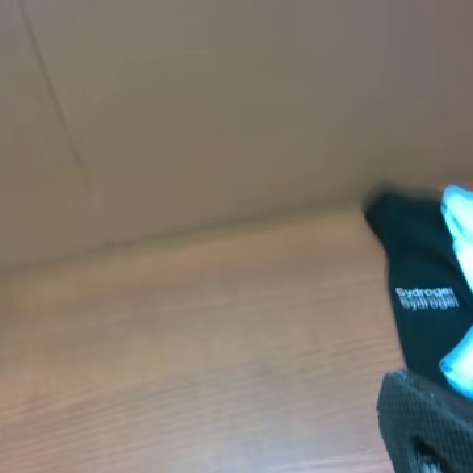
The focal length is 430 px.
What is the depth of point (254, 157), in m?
0.607
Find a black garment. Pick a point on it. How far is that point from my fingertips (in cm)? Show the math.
Where the fingertips would meet: at (177, 391), depth ≈ 9.5 cm
Black garment: at (432, 297), depth ≈ 48.9 cm
Ahead = object depth - fingertip depth = 48.9 - 9.5 = 39.4 cm
Right of the fingertips ≈ 29.4 cm
Down from the fingertips ≈ 3.8 cm
Distance = sqrt(ahead^2 + right^2 + down^2) = sqrt(39.4^2 + 29.4^2 + 3.8^2) = 49.3 cm
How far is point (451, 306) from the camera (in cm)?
47.3
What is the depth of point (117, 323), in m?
0.574
